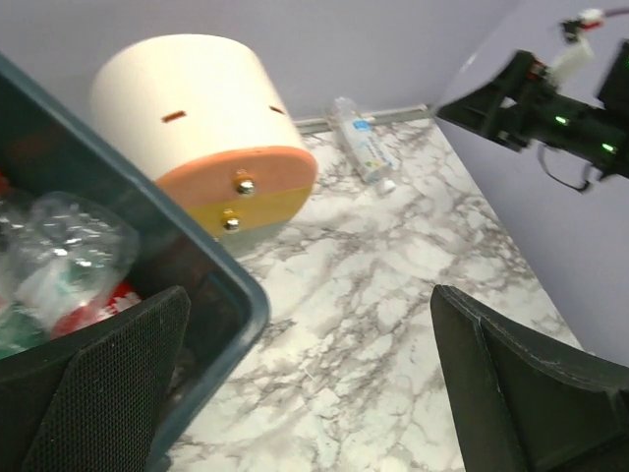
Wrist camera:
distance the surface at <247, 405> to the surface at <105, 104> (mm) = 394
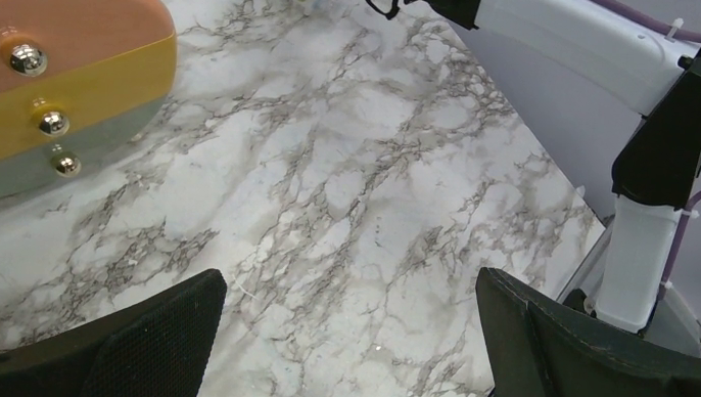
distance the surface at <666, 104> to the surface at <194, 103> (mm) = 490
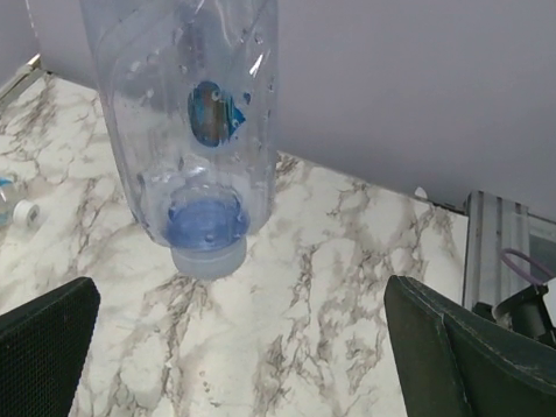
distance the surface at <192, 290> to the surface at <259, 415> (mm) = 164
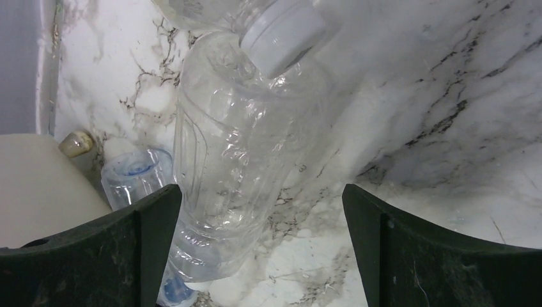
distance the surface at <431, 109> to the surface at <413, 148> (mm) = 20
